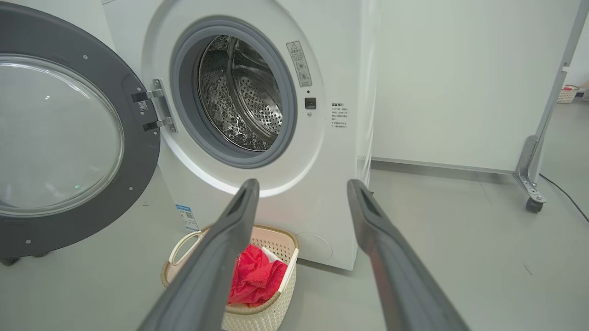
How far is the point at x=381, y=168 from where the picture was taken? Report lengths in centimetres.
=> 121.0 centimetres
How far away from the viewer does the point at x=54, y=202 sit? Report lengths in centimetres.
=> 42.0 centimetres
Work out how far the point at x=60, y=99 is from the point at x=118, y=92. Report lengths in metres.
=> 0.109 metres
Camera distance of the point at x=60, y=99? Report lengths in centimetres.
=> 40.7 centimetres
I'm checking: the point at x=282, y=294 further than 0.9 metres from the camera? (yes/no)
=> No
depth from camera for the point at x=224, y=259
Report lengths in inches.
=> 2.9 inches
